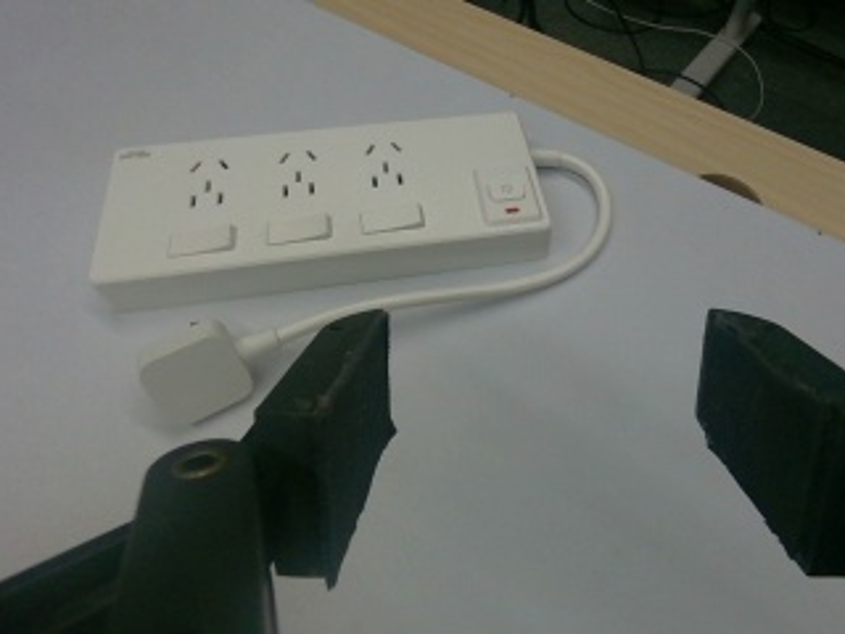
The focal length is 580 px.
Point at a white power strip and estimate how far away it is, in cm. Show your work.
Position in the image: (302, 210)
Endpoints: (98, 233), (533, 180)
Span in the image = √((533 − 98)² + (233 − 180)²) = 438 px
Physical span ≈ 21.0 cm
Depth = focal length × physical span ÷ span in the image = 580 × 21.0 ÷ 438 = 27.8 cm
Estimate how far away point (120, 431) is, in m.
0.242
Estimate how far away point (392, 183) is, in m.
0.290
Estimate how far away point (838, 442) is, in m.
0.068
